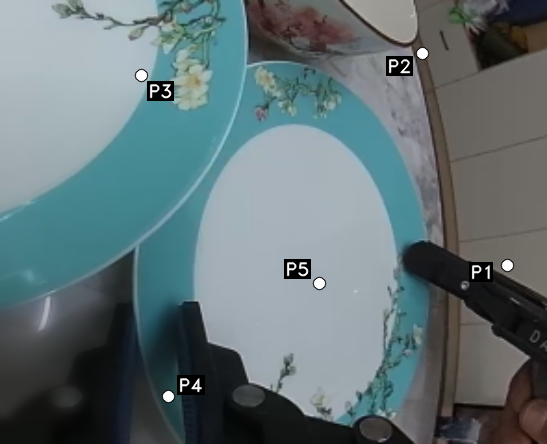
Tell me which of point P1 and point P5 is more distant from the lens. Point P1.
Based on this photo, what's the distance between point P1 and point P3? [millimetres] Approx. 2333 millimeters.
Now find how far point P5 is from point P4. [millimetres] Approx. 80 millimeters.
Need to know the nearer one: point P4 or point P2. Point P4.
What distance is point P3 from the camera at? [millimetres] Approx. 124 millimeters.
